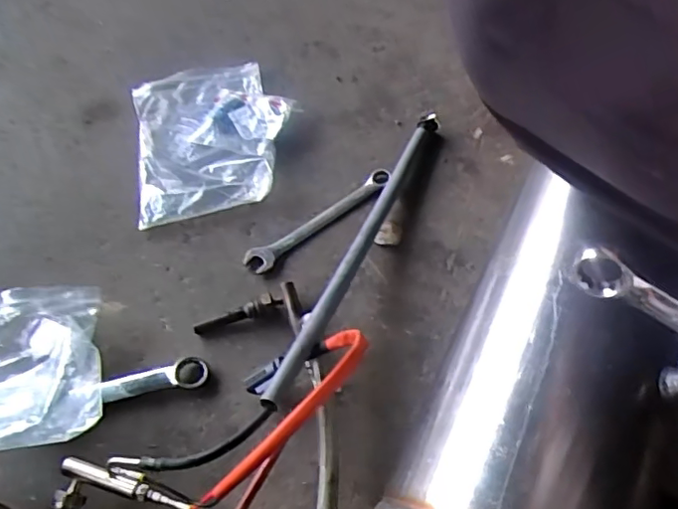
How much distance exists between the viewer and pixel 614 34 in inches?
9.71

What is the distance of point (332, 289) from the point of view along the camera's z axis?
0.522 m

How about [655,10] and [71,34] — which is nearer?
[655,10]

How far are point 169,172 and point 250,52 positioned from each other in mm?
257

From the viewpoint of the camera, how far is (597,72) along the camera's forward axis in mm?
257

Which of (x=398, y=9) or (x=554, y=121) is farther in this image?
(x=398, y=9)

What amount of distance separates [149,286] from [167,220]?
8.2cm

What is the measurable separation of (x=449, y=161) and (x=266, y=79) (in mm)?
274

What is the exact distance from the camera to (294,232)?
0.613 m

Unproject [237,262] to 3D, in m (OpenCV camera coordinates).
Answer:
(-0.107, 0.009, 0.598)

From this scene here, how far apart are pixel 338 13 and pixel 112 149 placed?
0.383m

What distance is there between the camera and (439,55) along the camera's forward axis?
78.7 centimetres

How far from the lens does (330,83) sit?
0.749 metres

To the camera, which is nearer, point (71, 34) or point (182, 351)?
point (182, 351)

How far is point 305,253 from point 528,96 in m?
0.345

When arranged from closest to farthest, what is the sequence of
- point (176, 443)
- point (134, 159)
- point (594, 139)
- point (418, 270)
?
point (594, 139) < point (176, 443) < point (418, 270) < point (134, 159)

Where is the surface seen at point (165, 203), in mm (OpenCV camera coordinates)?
(-192, -57, 630)

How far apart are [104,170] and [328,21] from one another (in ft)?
1.255

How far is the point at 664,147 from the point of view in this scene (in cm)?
27.1

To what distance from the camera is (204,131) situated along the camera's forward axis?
704 millimetres

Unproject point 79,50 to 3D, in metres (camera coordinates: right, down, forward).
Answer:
(-0.381, -0.299, 0.834)

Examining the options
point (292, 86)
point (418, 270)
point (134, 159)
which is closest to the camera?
point (418, 270)

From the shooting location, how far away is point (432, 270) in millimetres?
585
